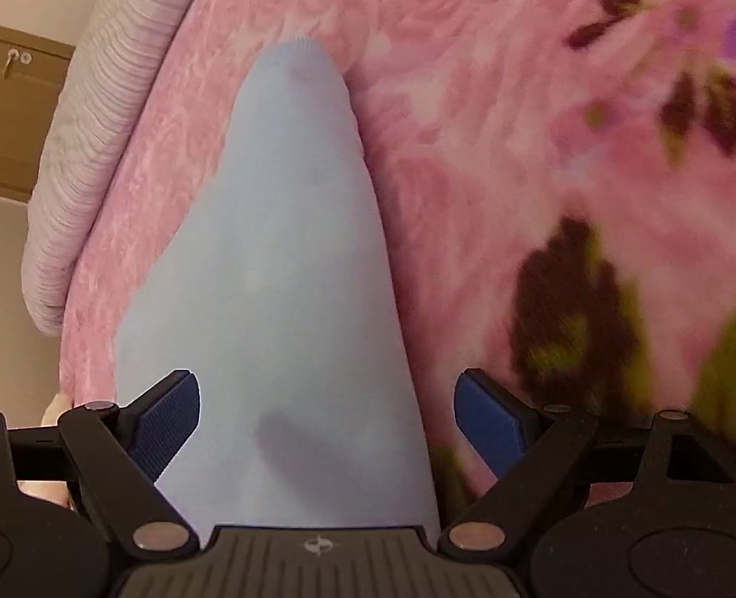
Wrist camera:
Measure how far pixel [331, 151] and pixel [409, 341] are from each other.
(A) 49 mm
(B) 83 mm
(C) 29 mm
(B) 83 mm
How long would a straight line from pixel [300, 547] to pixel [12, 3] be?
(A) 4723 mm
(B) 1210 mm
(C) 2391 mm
(C) 2391 mm
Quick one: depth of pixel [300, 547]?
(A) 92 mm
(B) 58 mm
(B) 58 mm
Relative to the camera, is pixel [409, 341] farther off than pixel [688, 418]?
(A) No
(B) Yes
(B) Yes
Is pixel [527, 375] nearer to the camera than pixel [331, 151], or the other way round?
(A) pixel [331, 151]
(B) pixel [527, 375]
(B) pixel [527, 375]
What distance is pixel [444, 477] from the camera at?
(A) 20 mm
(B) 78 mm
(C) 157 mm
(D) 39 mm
(C) 157 mm
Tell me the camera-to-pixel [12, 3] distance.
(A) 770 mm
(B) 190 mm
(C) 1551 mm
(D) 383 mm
(C) 1551 mm
